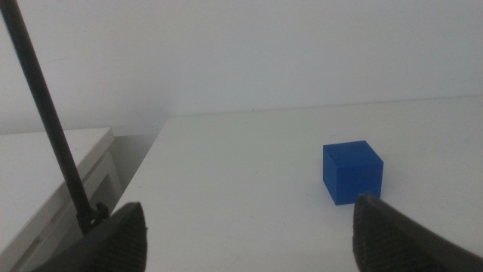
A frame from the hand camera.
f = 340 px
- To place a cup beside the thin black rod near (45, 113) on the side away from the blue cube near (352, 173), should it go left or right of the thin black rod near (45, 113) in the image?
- Left.
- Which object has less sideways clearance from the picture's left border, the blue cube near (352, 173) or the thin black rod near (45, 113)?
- The thin black rod.
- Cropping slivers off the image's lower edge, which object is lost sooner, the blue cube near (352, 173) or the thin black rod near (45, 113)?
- The blue cube.
